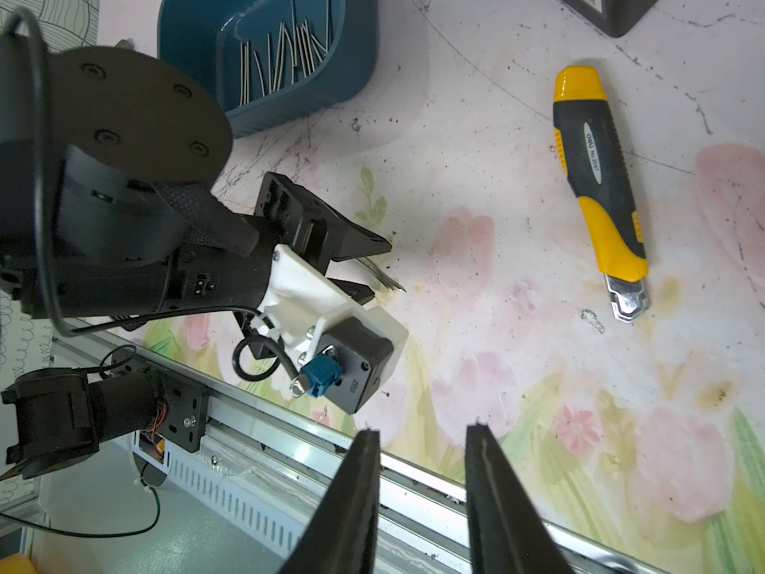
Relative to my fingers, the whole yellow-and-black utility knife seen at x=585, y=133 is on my right.
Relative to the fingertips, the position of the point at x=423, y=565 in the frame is lower.
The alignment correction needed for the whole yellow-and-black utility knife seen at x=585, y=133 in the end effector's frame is 4.1 in to the right and 1.5 in up.
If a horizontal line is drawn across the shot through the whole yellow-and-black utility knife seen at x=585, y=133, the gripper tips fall below it.
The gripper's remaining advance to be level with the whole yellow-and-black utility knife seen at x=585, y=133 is 7.0 in.
